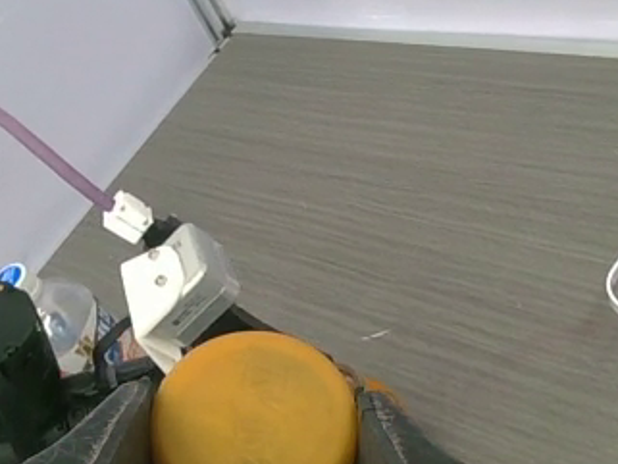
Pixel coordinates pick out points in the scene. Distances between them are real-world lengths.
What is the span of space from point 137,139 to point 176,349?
0.634 metres

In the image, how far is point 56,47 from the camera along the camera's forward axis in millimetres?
874

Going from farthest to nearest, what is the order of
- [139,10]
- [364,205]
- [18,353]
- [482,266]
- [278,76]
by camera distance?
[139,10] → [278,76] → [364,205] → [482,266] → [18,353]

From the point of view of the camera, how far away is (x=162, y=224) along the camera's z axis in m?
0.350

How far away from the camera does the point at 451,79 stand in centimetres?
76.0

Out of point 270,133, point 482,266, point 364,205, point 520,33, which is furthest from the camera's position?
point 270,133

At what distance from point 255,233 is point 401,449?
0.629 meters

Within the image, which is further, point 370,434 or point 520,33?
point 520,33

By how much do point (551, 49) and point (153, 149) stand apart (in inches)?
17.58

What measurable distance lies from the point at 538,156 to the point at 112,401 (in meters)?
0.577

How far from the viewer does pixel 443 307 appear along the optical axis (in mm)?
591

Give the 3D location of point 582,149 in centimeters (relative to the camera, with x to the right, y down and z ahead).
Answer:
(22.3, -6.6, 63.8)

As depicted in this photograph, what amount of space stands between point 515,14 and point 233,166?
316mm

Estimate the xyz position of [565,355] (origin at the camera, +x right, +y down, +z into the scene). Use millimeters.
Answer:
(177, 86, 525)

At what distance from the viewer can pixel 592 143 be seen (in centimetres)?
63.8

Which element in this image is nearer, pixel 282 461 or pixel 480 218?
pixel 282 461

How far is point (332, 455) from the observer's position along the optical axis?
0.425ft

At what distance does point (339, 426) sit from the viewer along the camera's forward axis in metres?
0.133

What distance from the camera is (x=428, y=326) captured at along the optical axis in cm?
58.4

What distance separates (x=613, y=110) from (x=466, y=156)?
12.3 cm

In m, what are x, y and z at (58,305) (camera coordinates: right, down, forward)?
(-0.176, 0.051, 0.521)

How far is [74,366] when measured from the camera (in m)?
0.518

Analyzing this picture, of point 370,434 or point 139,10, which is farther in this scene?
point 139,10
